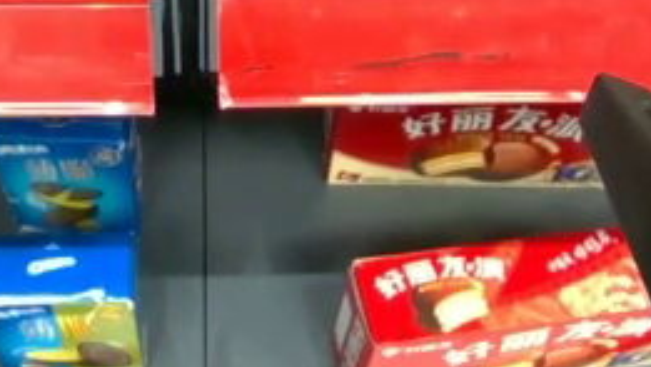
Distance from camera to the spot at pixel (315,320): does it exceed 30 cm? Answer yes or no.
yes
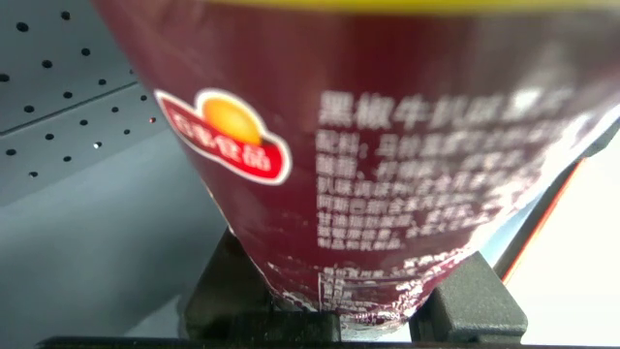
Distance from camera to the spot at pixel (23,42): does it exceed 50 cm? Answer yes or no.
no
